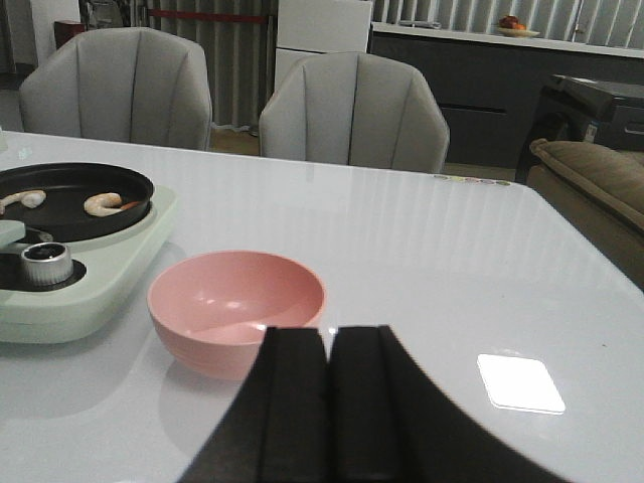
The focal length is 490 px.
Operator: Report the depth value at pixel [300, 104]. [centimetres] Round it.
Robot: 131
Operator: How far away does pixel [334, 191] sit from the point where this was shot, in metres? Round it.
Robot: 0.79
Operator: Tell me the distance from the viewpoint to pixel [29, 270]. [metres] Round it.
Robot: 0.36
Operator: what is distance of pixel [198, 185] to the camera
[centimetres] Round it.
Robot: 76
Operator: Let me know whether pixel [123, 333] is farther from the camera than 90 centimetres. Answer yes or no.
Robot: No.
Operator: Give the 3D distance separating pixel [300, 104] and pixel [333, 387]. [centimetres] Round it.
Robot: 127
